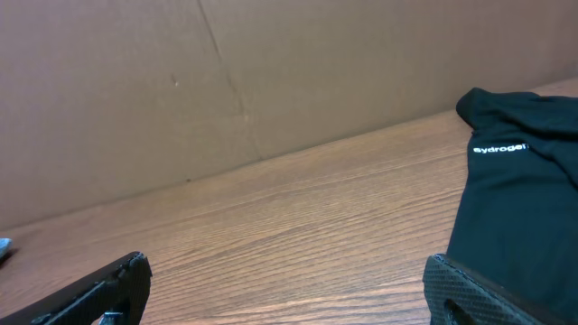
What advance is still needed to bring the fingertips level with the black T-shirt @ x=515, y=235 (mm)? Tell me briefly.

About 162 mm, forward only.

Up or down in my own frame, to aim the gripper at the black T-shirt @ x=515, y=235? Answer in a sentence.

It's down in the gripper's frame.

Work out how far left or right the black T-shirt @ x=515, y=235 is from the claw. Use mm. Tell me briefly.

227 mm to the right.

